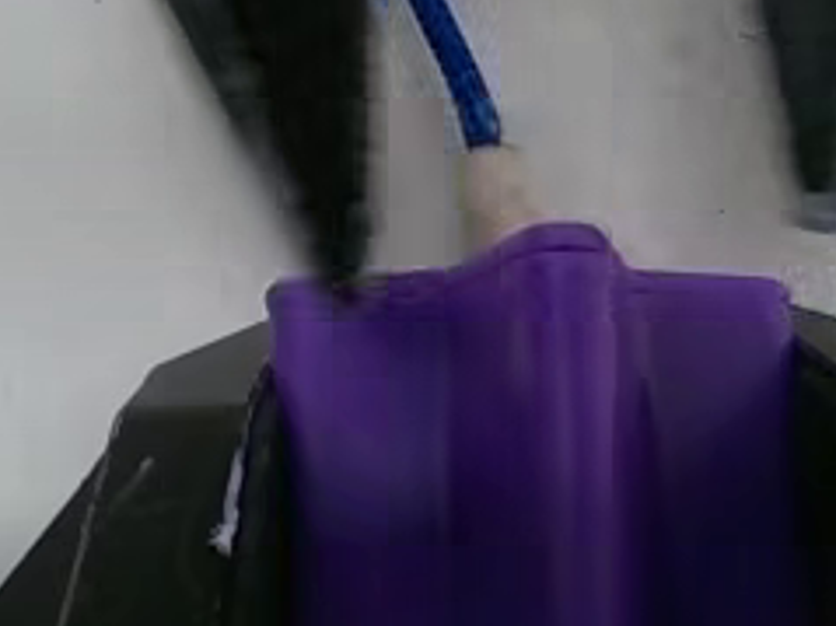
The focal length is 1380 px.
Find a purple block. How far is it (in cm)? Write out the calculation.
Location: (540, 431)
Edges: (297, 517), (789, 487)
Size in the image = √((789 − 297)² + (517 − 487)²) = 493 px
Actual size ≈ 2.9 cm
Distance from the camera = focal length × actual size / size in the image = 1380 × 2.9 / 493 = 8.1 cm
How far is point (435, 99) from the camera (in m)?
0.106
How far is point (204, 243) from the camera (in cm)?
10.3
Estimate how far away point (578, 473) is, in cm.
7.7
